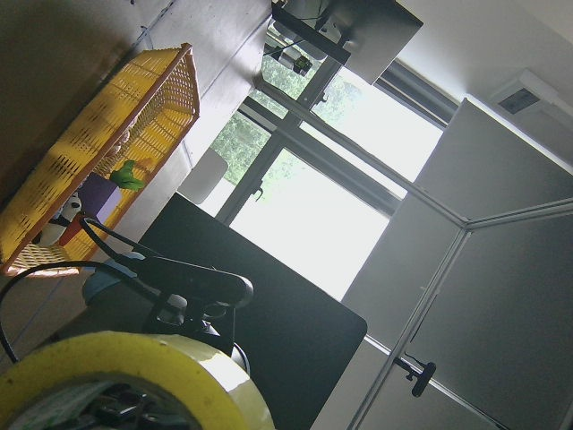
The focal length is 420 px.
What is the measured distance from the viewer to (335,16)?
123.6 centimetres

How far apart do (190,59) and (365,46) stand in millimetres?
808

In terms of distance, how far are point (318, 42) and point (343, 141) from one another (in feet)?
1.20

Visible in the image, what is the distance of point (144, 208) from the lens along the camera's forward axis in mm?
1201

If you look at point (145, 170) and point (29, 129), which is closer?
point (29, 129)

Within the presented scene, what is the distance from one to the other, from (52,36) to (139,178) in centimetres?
39.7

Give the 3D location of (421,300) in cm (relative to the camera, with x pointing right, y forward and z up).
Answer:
(47.6, 147.7, -29.5)

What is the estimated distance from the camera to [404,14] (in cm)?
104.6

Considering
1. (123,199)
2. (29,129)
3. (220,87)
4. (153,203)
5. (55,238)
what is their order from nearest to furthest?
(29,129) < (55,238) < (123,199) < (220,87) < (153,203)

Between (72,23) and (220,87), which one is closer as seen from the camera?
(72,23)

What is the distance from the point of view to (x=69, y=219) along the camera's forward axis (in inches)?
24.70

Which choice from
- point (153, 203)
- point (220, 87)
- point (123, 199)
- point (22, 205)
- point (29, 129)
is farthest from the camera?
point (153, 203)

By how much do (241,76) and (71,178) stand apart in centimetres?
81.1

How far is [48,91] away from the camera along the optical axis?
0.50 m

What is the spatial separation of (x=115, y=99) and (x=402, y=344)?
121.9 cm

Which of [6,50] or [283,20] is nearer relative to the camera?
[6,50]

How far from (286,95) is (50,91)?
3.479 feet

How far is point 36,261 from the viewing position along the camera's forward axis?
0.64 metres

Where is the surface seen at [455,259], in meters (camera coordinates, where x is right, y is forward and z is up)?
(0.614, 1.520, -0.153)

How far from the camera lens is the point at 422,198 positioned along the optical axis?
1533mm

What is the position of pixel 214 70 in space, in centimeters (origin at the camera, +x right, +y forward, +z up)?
(-17.4, 100.3, 35.4)

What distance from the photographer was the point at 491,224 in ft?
4.65

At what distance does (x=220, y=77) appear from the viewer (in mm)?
1081
